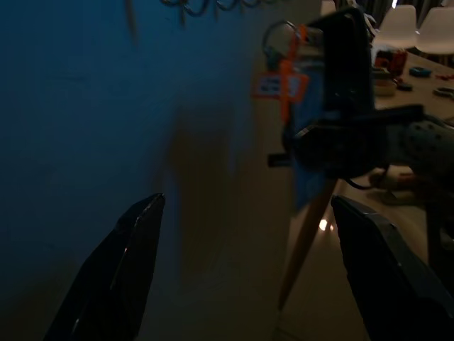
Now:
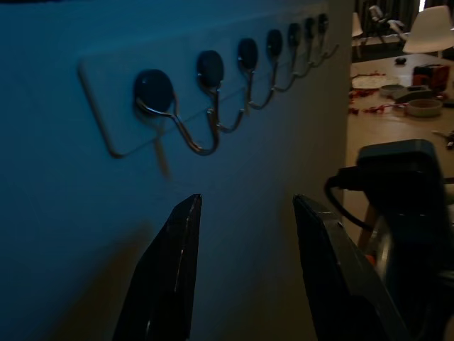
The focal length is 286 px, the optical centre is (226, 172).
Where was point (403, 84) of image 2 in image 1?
hidden
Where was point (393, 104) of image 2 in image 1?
hidden
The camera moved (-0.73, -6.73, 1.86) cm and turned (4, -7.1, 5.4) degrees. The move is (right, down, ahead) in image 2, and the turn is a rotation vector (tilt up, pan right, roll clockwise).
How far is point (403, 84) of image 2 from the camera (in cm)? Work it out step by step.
In image 1: hidden, so can't triangulate
Estimated depth ≈ 92.3 cm
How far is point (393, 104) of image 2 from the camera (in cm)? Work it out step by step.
In image 1: hidden, so can't triangulate
Estimated depth ≈ 85.2 cm
